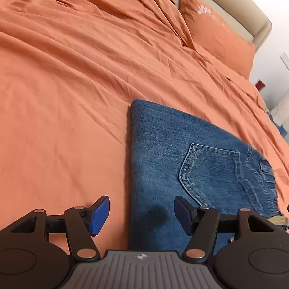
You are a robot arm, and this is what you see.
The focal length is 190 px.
So how far away from us is the stitched back pocket at (210,171) in this picture?
Roughly 9.8 in.
What's the depth of the folded jeans at (190,168) in this frame?
Roughly 9.1 in.
Verify: the orange pillow at (215,36) has smaller depth from the camera than the orange bedsheet at (41,101).
No.
What depth would a depth sensor at the camera report for pixel (166,140)?
Roughly 9.6 in.
Pixel (230,50) and pixel (72,181): which is further from the camera?
Pixel (230,50).
Less than 10 in between the lens and pixel (7,194)?
Yes.
